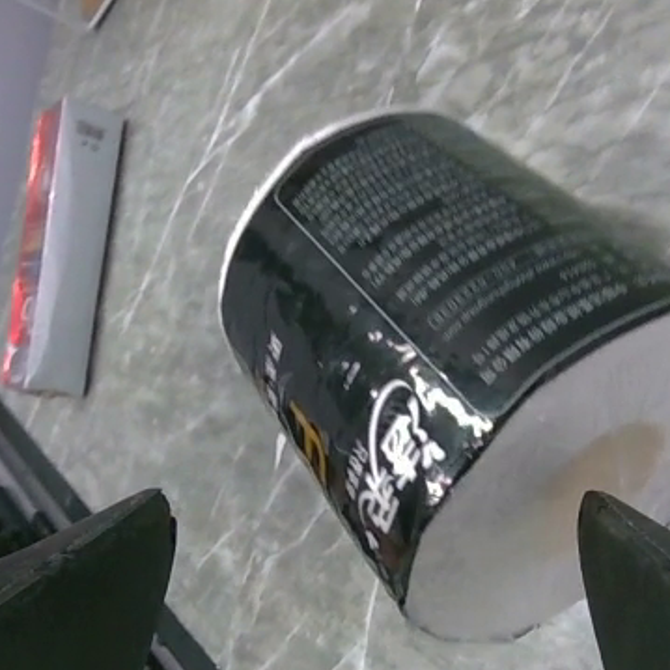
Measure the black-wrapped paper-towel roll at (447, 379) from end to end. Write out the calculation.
Real size ≈ 13.1 cm
Endpoints: (231, 238), (664, 522)
Size in the image = √((664 - 231)² + (522 - 238)²) = 518 px
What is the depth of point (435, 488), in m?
0.128
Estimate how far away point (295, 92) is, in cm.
35.8
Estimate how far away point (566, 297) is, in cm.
12.9
